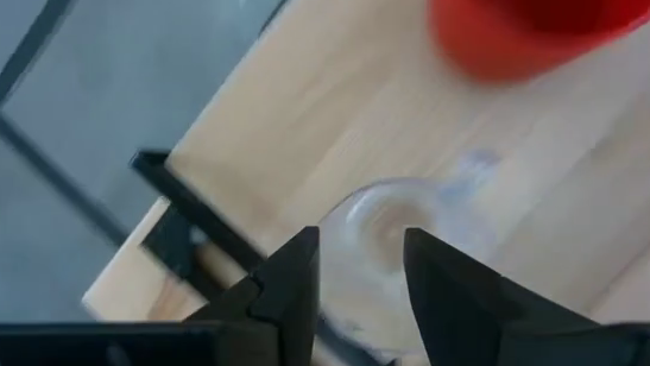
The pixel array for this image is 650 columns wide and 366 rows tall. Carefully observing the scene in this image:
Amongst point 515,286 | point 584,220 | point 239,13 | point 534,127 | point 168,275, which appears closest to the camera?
point 515,286

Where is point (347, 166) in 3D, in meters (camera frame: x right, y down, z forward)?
(0.014, -0.010, 0.239)

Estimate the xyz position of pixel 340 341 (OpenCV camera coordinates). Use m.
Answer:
(0.010, 0.101, 0.247)

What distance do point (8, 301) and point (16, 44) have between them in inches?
36.52

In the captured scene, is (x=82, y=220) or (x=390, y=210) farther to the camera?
(x=82, y=220)

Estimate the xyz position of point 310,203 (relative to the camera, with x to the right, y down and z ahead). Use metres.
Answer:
(-0.009, 0.013, 0.244)

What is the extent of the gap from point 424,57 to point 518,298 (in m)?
0.19

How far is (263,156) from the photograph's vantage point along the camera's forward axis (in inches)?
9.77

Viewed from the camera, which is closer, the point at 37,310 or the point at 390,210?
the point at 390,210

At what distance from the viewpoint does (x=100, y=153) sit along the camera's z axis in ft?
4.31

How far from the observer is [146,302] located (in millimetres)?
435

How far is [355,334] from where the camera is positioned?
241 mm

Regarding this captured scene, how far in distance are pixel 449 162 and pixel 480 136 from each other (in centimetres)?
2.3

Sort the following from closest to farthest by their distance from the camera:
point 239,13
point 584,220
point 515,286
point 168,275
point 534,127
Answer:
point 515,286 → point 534,127 → point 584,220 → point 168,275 → point 239,13

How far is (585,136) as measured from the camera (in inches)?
8.47

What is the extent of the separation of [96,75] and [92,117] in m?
0.14

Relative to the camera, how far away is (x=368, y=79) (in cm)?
23.4

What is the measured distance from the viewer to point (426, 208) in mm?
231

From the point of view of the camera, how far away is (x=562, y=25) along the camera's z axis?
0.20m

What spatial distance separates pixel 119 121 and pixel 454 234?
1.34m

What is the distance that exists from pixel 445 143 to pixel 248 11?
3.794 ft

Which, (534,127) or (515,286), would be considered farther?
(534,127)

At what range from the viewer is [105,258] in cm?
132.6
